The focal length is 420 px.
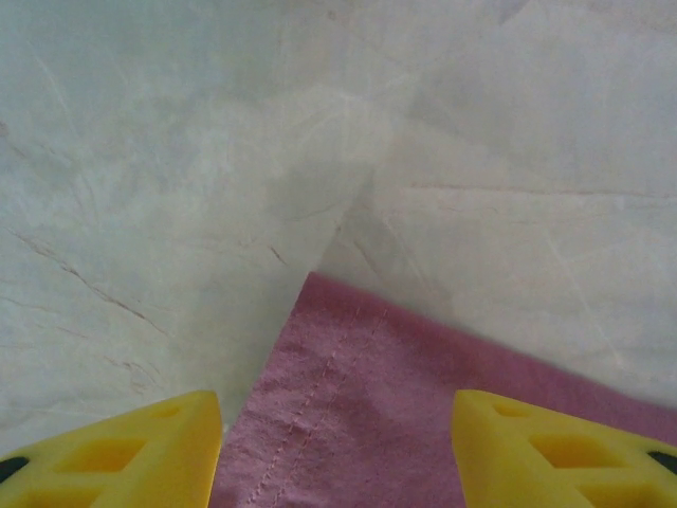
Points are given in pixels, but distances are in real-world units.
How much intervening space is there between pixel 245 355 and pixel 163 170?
53mm

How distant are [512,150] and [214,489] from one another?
120mm

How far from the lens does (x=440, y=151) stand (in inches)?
4.27

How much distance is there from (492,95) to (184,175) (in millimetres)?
82

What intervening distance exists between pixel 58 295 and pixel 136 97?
0.056 m

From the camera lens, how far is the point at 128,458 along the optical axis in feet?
0.235

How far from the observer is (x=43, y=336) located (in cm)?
11.1

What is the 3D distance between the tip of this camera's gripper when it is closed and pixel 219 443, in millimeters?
27

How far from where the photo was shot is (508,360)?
0.113m

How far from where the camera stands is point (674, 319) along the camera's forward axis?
0.116m

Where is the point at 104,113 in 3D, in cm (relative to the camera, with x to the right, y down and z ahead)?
(-5.8, -3.6, 10.4)

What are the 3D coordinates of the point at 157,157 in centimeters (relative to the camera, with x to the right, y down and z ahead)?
(-4.5, -2.5, 10.6)

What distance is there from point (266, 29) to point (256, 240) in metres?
0.053

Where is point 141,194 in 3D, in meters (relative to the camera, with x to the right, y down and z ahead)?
(-0.050, -0.016, 0.107)

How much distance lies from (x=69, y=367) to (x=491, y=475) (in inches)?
4.25

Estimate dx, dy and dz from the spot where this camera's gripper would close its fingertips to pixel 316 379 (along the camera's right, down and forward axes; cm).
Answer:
(-0.5, -0.4, 1.3)

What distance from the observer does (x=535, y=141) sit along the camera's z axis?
10.9 centimetres

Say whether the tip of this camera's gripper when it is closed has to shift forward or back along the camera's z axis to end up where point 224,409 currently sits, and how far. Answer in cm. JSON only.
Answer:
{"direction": "forward", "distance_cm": 2.2}

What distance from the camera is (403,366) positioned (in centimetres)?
10.6

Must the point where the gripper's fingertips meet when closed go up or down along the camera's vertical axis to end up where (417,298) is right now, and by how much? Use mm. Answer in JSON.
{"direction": "up", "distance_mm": 23}

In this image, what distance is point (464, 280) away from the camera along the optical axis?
0.370 ft

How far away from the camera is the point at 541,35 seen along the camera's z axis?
10.6 centimetres
